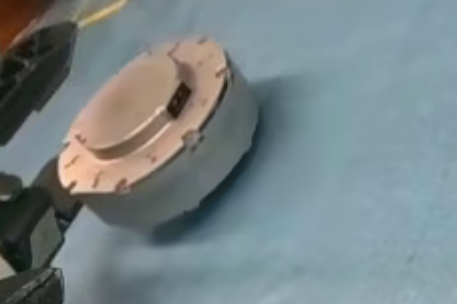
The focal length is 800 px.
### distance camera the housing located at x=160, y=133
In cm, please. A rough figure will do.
Roughly 35 cm from the viewpoint.

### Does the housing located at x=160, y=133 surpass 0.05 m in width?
Yep

